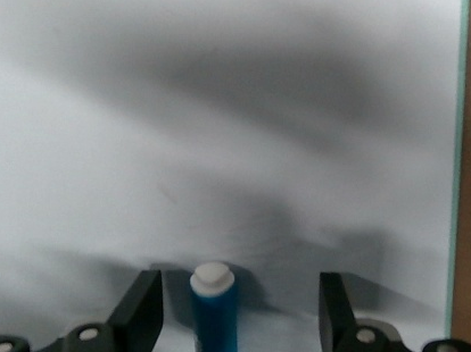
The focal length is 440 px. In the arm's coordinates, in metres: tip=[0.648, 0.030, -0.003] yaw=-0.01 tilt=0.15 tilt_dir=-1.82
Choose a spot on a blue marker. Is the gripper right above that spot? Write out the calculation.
Blue marker: pixel (214, 333)
Going straight down, the gripper lands at: (243, 295)
Gap right in the picture ≈ -0.009 m
Gap up in the picture ≈ -0.006 m
Picture right, in the arm's axes = (cos(yaw), sin(yaw)) = (cos(-0.01), sin(-0.01)) = (1.000, -0.010)
Picture up, in the arm's axes = (-sin(yaw), cos(yaw)) = (0.010, 1.000)
Move = gap right × picture right + gap up × picture up = -0.009 × (1.000, -0.010) + (-0.006) × (0.010, 1.000) = (-0.009, -0.006) m
New position = tip + move = (0.648, 0.030) + (-0.009, -0.006) = (0.639, 0.024) m
Length of the move = √((-0.009)² + (-0.006)²) = 0.011 m
Lined up (within 0.02 m)? 0.011 < 0.02, so yes
